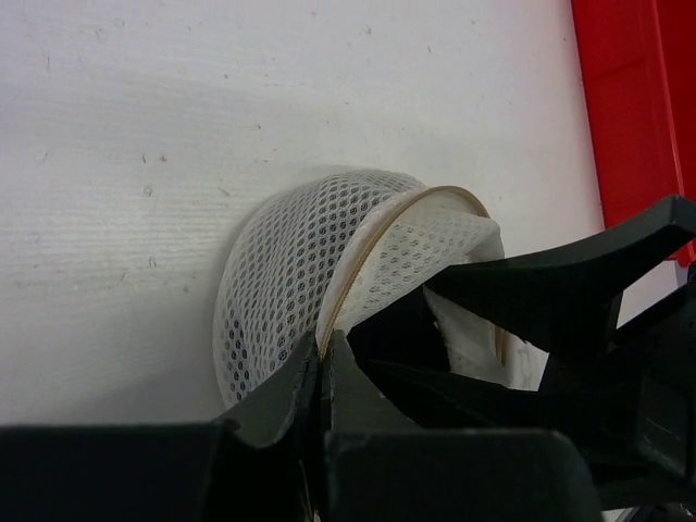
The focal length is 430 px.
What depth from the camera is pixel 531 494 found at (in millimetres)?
31

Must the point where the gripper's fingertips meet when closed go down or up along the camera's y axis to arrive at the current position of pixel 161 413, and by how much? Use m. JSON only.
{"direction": "down", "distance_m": 0.038}

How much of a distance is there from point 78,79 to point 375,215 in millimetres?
130

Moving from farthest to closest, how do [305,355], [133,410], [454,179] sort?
[454,179], [133,410], [305,355]

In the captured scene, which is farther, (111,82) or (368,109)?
(368,109)

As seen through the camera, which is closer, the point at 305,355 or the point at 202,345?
the point at 305,355

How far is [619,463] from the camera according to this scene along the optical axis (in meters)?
0.107

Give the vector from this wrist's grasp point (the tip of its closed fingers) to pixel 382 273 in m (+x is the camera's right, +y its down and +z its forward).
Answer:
(0.018, -0.021, 0.012)

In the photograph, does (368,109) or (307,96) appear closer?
(307,96)

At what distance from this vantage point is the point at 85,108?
0.548 ft

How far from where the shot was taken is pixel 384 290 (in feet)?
0.522

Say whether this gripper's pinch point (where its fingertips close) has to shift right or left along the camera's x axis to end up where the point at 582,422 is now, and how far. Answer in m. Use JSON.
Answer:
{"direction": "right", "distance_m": 0.073}

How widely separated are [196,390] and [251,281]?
0.183ft

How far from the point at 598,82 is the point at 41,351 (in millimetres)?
543

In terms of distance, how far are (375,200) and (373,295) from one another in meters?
0.042

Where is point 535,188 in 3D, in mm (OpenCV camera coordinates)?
(166, -70, 388)

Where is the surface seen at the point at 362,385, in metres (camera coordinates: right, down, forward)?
(0.002, 0.027, 0.094)

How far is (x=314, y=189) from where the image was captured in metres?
0.198

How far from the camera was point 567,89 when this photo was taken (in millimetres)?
450

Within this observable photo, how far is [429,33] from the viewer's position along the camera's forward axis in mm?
309

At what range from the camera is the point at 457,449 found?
0.033 meters

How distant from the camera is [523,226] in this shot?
36.8cm

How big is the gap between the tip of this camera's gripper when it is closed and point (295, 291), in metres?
0.023

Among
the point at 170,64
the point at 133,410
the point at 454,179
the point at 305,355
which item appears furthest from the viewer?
the point at 454,179

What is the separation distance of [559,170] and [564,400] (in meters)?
0.352

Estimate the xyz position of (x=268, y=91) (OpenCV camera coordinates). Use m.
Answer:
(-0.045, -0.090, 0.220)

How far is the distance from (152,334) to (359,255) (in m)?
0.097
